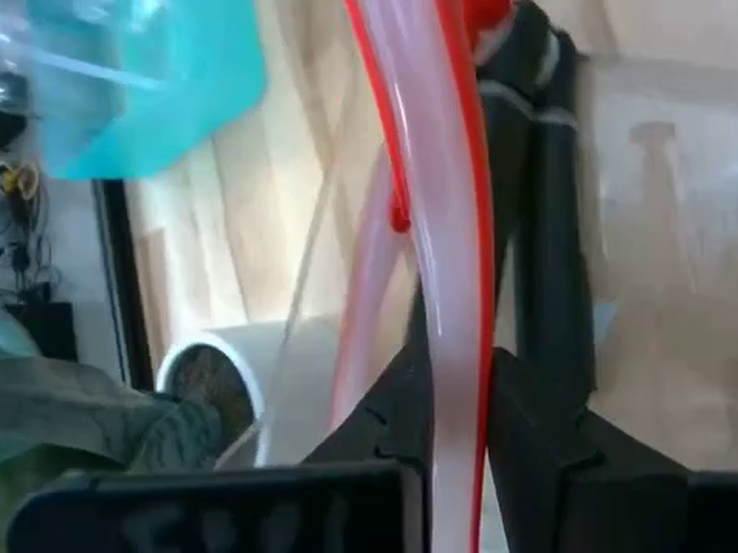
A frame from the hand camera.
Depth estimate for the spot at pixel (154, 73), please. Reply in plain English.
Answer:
Measured from the camera, the spot at pixel (154, 73) is 382 mm away.
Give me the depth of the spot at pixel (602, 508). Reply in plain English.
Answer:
In this image, the depth of the spot at pixel (602, 508) is roughly 50 mm.
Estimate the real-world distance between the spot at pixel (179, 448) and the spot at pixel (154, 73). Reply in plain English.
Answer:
Taking depth into account, the spot at pixel (179, 448) and the spot at pixel (154, 73) are 284 mm apart.
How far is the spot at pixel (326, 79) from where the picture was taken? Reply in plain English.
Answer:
The estimated depth of the spot at pixel (326, 79) from the camera is 330 mm.
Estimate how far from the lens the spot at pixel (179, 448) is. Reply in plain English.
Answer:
The depth of the spot at pixel (179, 448) is 223 mm.
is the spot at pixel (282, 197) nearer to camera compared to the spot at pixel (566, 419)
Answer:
no
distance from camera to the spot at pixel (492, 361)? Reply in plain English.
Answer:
The spot at pixel (492, 361) has a depth from the camera of 92 mm.
